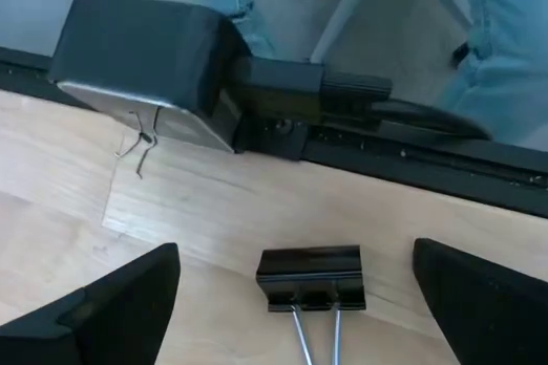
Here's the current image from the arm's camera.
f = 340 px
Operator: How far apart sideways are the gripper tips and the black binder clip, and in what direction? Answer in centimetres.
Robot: 0.4 centimetres to the right.
